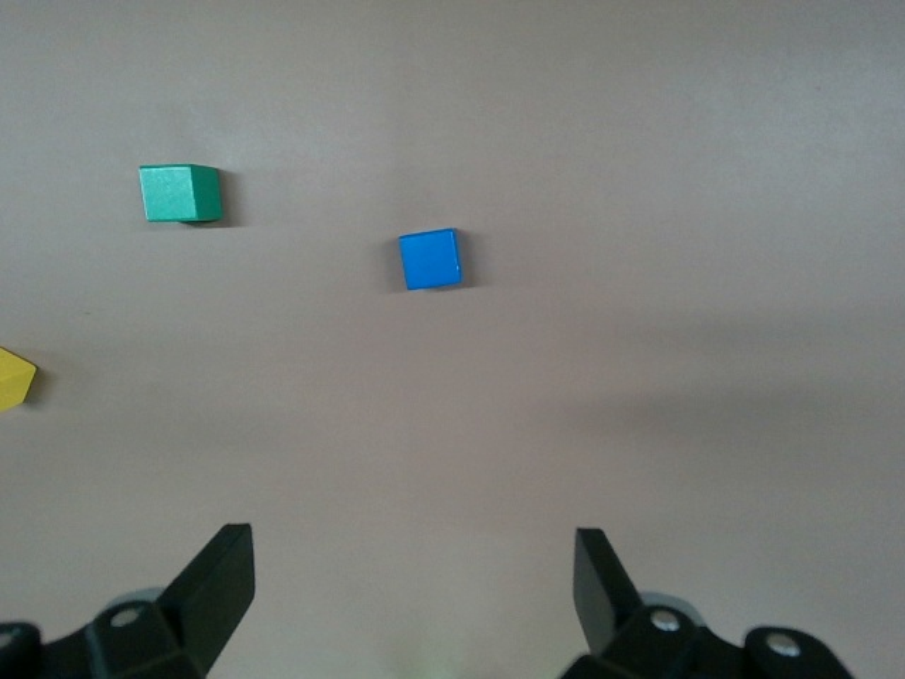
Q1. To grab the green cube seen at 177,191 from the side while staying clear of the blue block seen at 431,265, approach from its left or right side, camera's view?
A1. left

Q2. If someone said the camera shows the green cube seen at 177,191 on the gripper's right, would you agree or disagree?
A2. disagree

